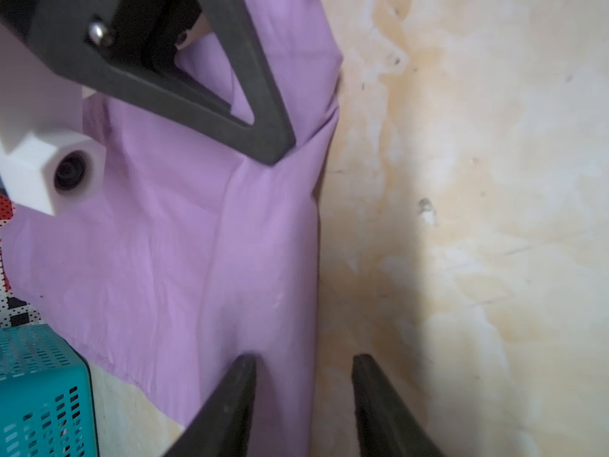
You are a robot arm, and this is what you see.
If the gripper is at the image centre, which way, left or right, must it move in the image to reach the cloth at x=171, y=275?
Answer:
left
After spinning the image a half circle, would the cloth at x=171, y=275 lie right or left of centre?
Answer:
right
